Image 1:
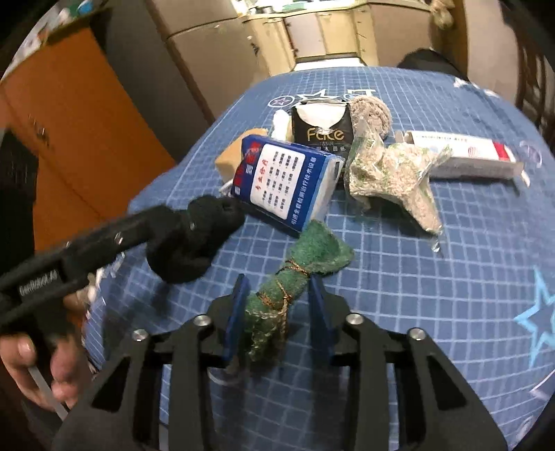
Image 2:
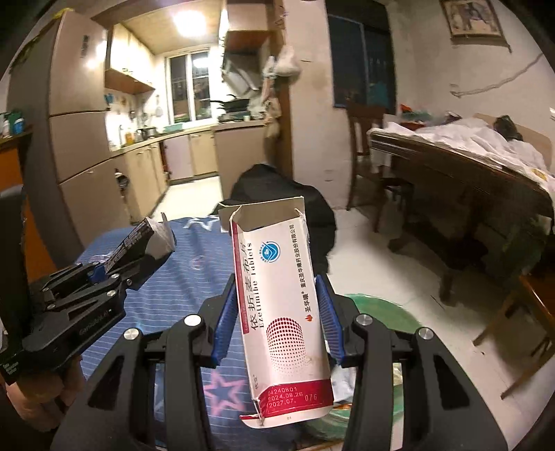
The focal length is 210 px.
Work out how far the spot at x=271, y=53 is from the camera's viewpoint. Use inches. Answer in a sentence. The camera is 49.0 inches from the spot at x=271, y=53.
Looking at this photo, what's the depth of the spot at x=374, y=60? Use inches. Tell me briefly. Roughly 52.3 inches from the viewpoint.
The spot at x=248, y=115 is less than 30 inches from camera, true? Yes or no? no
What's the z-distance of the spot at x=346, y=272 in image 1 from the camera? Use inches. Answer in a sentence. It's 4.7 inches away.
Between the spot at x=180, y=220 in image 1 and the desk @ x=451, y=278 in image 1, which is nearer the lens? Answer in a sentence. The desk @ x=451, y=278 in image 1 is nearer.
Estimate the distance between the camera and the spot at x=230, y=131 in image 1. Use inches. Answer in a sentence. The spot at x=230, y=131 in image 1 sits about 10.2 inches away.
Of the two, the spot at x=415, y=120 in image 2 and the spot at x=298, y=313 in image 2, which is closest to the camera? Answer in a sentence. The spot at x=298, y=313 in image 2 is the nearer one.
